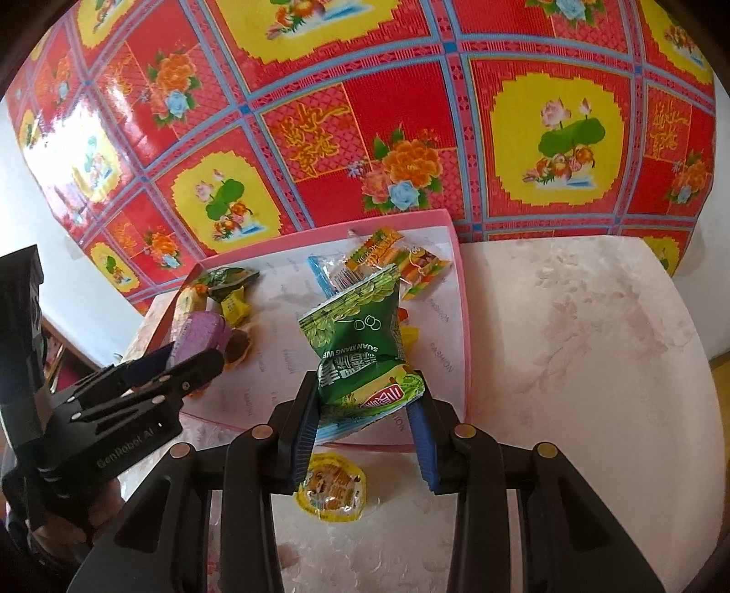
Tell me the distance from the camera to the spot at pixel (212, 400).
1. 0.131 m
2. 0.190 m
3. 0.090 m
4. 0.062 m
2

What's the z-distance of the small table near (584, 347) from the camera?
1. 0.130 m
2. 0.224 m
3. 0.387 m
1

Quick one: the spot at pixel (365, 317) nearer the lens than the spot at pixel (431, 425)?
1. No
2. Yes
1

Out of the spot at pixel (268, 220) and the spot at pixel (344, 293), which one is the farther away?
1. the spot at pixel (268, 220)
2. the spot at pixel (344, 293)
1

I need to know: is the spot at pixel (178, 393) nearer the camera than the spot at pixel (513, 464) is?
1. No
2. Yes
1

